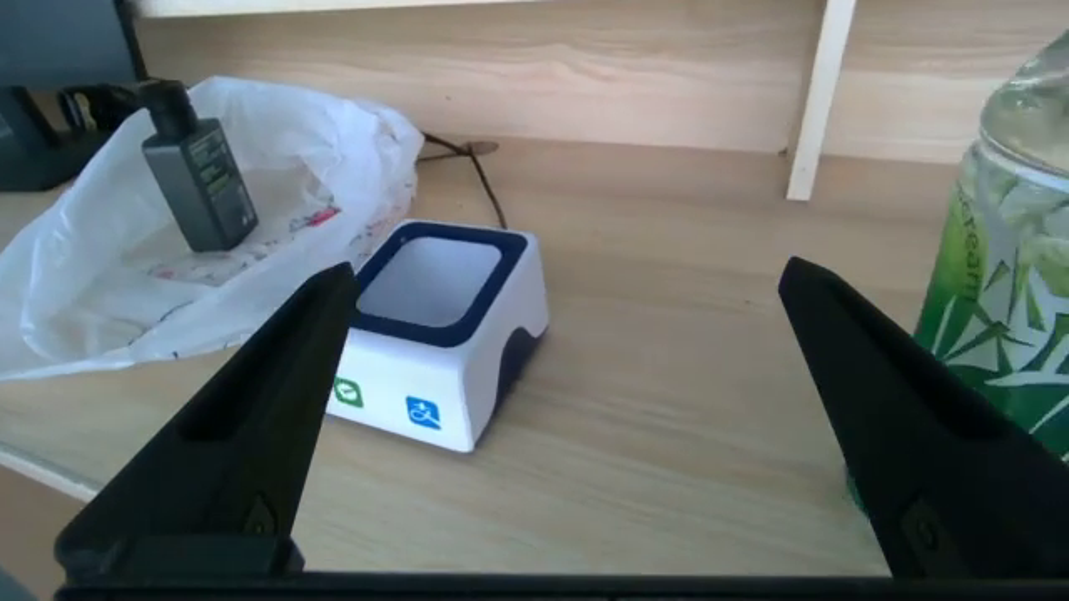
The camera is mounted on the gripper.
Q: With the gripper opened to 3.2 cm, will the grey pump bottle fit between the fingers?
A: No.
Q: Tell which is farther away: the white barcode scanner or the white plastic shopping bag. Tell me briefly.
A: The white plastic shopping bag is further away.
